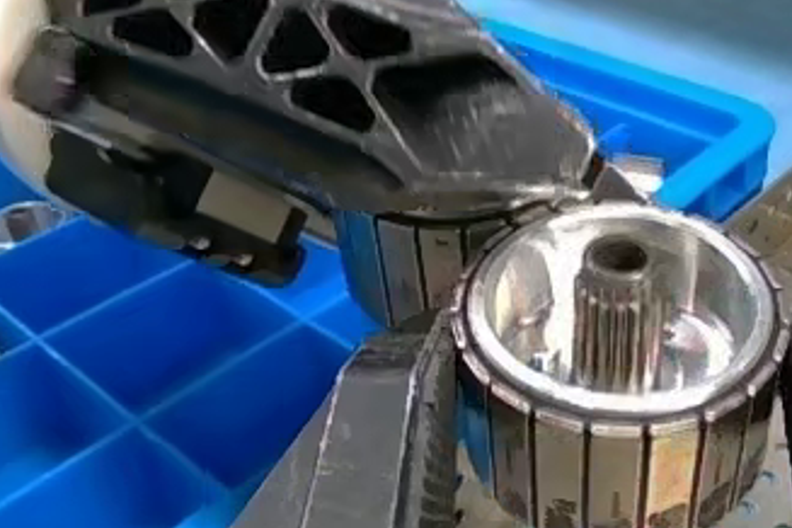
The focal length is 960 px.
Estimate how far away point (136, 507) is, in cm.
24.7
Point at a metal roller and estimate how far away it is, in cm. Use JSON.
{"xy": [621, 328], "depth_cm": 9.1}
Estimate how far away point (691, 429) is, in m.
0.086
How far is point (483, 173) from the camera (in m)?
0.109
